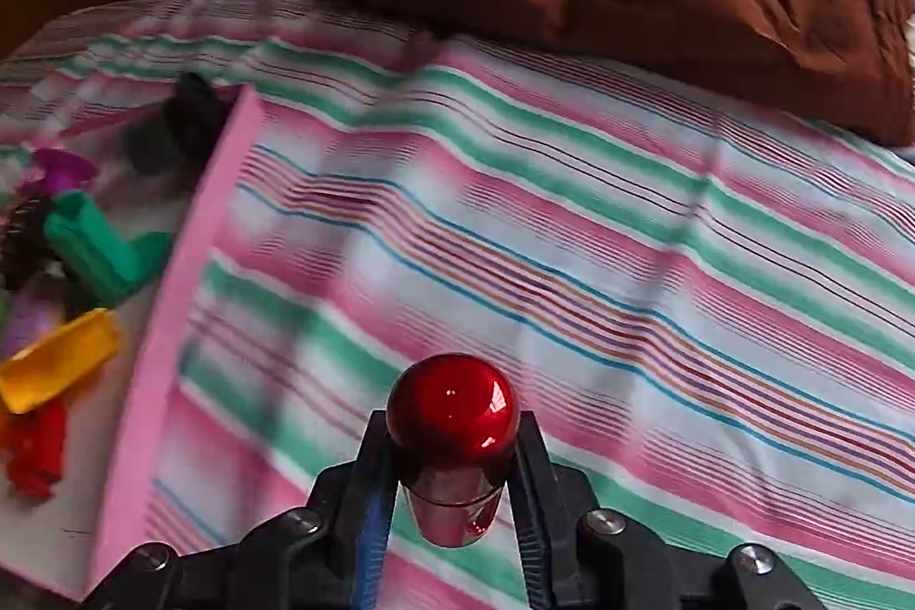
Q1. Let me know the depth of the red cylinder seen at (455,408). Report lengths in cm.
A1. 10.2

Q2. Teleop here, how wide is the red cylinder seen at (455,408) so I can set the jaws in cm?
A2. 2.6

